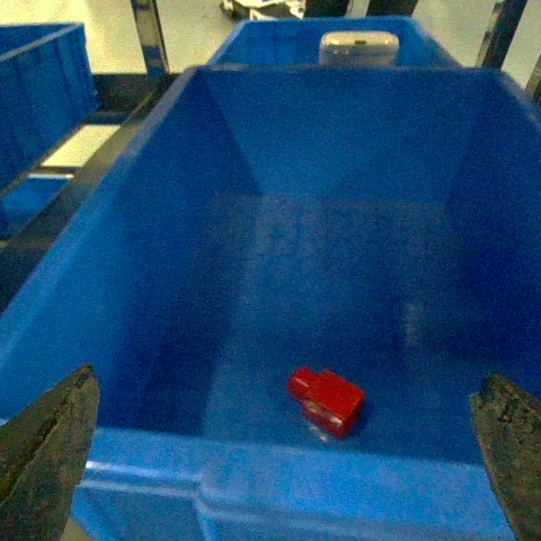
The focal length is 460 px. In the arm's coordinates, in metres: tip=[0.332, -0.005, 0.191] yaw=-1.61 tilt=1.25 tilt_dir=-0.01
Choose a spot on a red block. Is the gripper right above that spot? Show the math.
Red block: at (325, 400)
Spot straight below the gripper: (287, 486)
Error right in the picture ≈ 0.033 m
Error up in the picture ≈ 0.111 m
Picture right, in the arm's axes = (cos(yaw), sin(yaw)) = (cos(-1.61), sin(-1.61)) = (-0.039, -0.999)
Picture up, in the arm's axes = (-sin(yaw), cos(yaw)) = (0.999, -0.039)
Move = error right * picture right + error up * picture up = 0.033 * (-0.039, -0.999) + 0.111 * (0.999, -0.039) = (0.110, -0.037) m
Goal = tip + move = (0.332, -0.005) + (0.110, -0.037) = (0.442, -0.042) m
Length of the move = sqrt(0.110^2 + (-0.037)^2) = 0.116 m
Lined up (within 0.02 m)? 0.116 >= 0.02, so no
